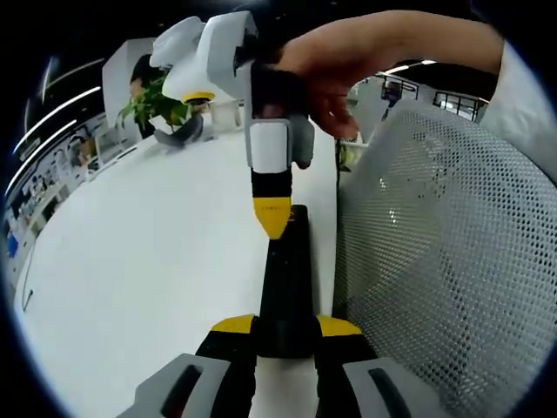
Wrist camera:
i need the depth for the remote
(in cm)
~11.4 centimetres
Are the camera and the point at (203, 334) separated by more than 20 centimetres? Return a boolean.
false
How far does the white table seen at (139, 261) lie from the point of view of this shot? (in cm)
~16.0 centimetres
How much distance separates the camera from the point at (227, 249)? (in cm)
~17.8 centimetres
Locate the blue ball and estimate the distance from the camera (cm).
No blue ball in view, so I can't say.
